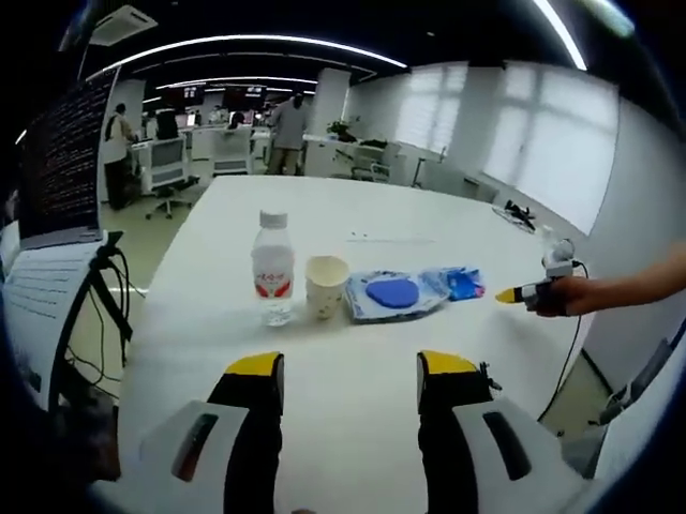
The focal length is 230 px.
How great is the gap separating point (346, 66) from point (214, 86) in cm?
348.3

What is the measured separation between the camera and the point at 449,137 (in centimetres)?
300.1

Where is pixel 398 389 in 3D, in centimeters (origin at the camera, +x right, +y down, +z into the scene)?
(6.6, 18.3, 27.0)

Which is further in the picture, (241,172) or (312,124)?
(312,124)

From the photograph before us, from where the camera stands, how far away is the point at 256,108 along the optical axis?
2454 millimetres

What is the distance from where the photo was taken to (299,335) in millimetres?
321

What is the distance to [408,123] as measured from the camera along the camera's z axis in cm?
382.0

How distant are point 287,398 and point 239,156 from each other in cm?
262.4

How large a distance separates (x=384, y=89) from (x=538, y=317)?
226.44 inches

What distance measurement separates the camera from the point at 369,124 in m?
5.06

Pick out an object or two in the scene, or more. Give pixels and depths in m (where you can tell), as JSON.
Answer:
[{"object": "white table", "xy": [354, 427], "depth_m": 0.217}, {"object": "blue-lidded wipes pack", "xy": [392, 295], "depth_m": 0.421}, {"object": "paper cup", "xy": [325, 285], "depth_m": 0.307}, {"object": "water bottle", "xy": [273, 270]}]

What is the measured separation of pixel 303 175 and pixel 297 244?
9.400 ft

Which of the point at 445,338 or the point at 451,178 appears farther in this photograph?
the point at 451,178

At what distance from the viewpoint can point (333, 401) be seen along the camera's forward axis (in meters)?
0.24

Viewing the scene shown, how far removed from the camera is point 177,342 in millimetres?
249

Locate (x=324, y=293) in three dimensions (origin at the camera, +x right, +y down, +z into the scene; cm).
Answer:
(-3.7, 5.3, 31.6)

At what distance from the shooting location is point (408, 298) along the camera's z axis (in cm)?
42.1

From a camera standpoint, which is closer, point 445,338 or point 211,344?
point 211,344
